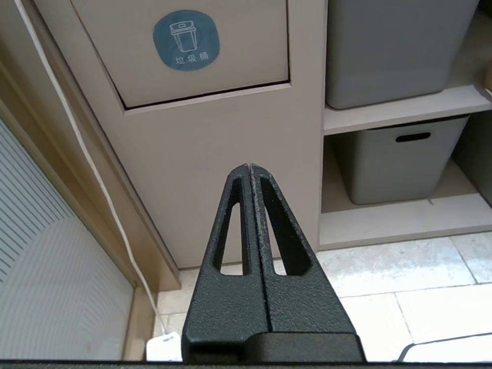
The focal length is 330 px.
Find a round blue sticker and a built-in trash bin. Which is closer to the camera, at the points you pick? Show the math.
Round blue sticker: pixel (186, 40), depth ≈ 53.1 cm
Built-in trash bin: pixel (391, 158), depth ≈ 85.4 cm
Depths: 53.1 < 85.4
Closer: round blue sticker
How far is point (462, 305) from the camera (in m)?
0.815
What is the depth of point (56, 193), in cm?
63.6
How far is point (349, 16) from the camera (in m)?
0.550
